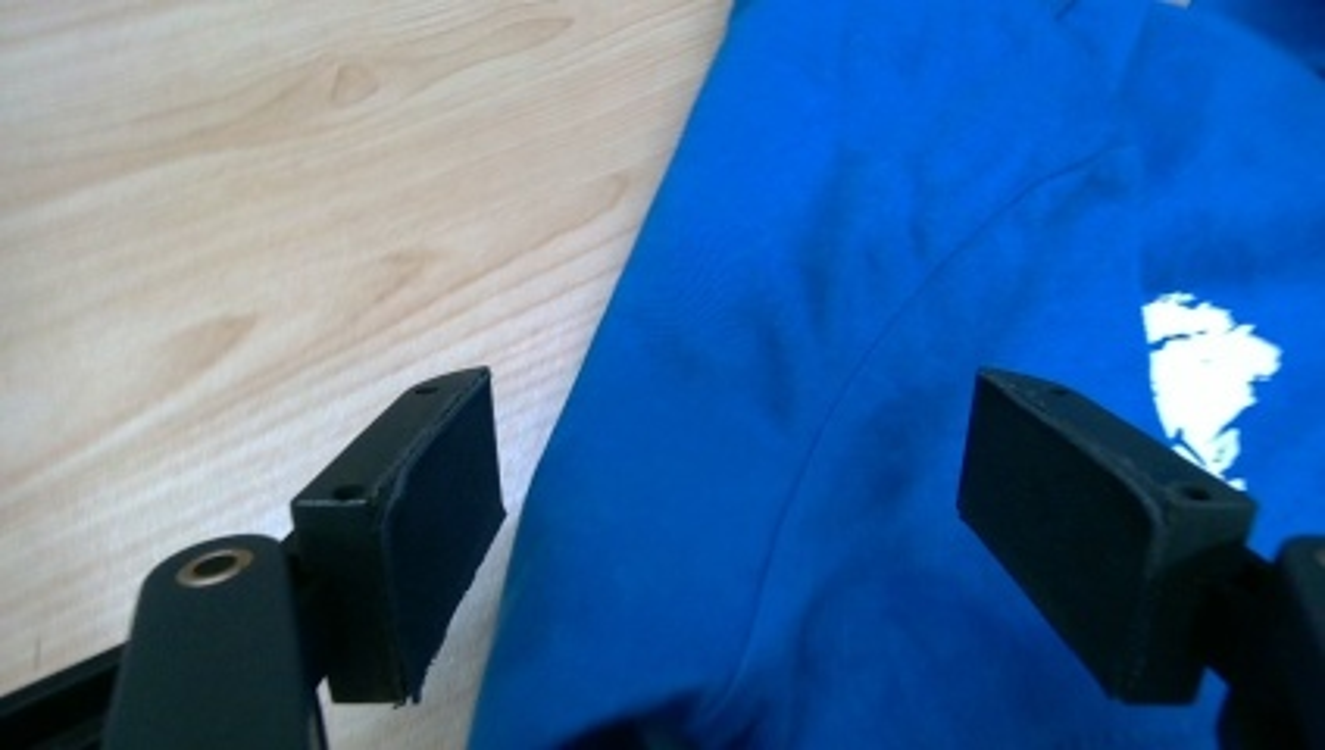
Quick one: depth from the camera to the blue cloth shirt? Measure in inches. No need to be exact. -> about 5 inches
